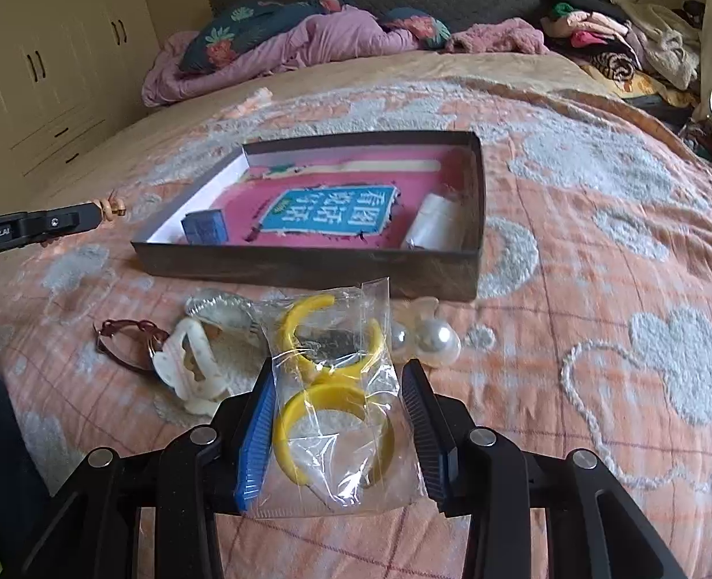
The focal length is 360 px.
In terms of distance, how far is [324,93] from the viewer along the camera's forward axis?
0.764m

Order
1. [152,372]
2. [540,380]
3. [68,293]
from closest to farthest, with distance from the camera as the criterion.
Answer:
[540,380], [152,372], [68,293]

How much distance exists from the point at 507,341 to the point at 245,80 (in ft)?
5.400

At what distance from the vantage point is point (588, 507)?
49mm

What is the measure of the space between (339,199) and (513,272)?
0.597 ft

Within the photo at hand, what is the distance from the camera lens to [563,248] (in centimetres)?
23.8

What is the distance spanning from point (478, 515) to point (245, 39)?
170.9 cm

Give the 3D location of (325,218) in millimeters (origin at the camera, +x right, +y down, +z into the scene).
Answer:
(-27, -64, 317)

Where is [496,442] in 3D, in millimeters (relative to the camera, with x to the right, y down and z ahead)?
(32, 35, 71)

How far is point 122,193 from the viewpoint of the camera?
52.2 cm

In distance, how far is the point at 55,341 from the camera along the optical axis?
264 millimetres

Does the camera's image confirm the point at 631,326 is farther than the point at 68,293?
No

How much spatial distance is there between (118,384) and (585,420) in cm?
31.0

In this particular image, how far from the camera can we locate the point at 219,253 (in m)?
0.256

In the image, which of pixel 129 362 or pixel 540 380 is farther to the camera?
pixel 129 362

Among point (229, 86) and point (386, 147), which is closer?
point (386, 147)

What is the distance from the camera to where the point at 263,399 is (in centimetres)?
9.5

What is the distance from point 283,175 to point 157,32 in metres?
2.955

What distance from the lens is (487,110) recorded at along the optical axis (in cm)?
52.5

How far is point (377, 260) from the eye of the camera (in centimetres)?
21.9

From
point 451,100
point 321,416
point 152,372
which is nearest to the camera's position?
point 321,416

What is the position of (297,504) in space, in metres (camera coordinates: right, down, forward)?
(-0.017, 0.065, 0.092)

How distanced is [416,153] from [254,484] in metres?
0.382
